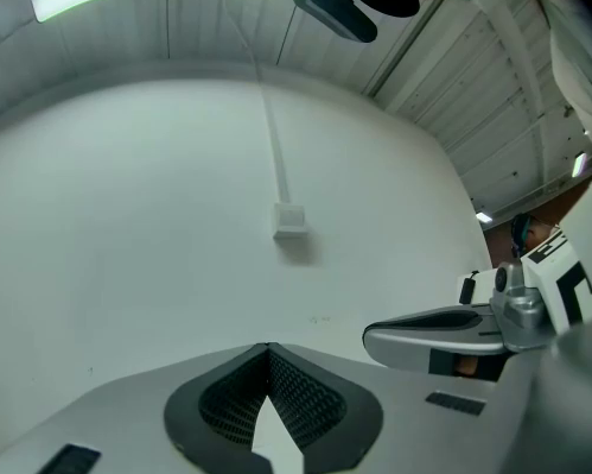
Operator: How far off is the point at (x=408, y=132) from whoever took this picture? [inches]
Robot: 50.2 in
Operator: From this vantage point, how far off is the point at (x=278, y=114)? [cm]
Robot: 70.5 cm
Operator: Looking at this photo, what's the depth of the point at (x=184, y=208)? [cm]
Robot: 41.0 cm
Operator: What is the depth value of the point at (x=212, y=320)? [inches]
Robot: 13.5 in
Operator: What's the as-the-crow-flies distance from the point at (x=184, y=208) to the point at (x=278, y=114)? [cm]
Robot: 58.7 cm
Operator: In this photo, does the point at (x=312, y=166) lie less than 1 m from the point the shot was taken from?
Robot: yes
